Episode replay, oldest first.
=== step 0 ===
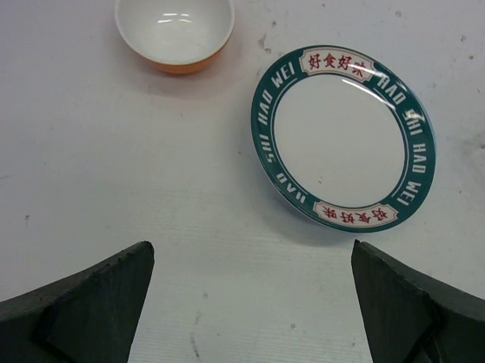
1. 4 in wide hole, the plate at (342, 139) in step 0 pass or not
no
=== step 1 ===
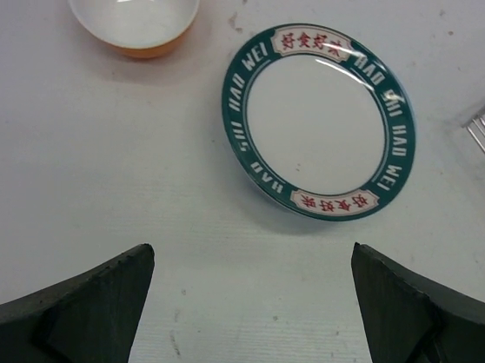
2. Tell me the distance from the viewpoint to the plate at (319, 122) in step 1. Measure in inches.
13.8 in
